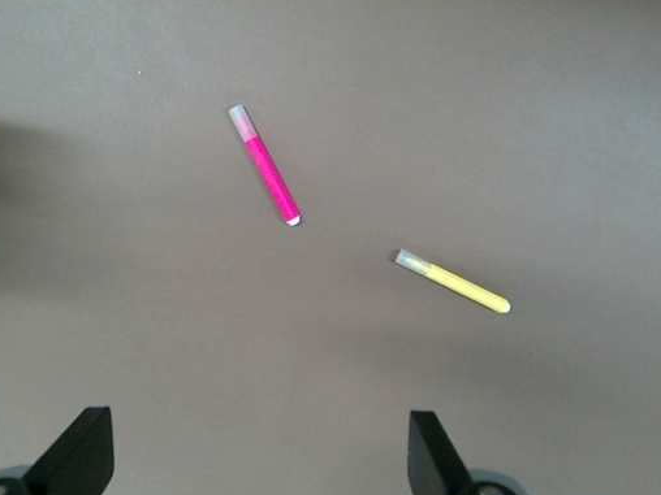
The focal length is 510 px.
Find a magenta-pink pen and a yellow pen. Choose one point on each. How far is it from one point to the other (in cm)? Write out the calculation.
Magenta-pink pen: pixel (263, 160), depth ≈ 51.0 cm
Yellow pen: pixel (407, 260), depth ≈ 52.9 cm
Difference in the image plane ≈ 18.2 cm
Depth difference = 52.9 - 51.0 = 1.9 cm
Straight-line distance = √(difference in the image plane² + depth difference²) = √(18.2² + 1.9²) = 18.3 cm
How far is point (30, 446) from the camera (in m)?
0.594
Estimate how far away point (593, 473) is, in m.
0.577
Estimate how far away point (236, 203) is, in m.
0.529
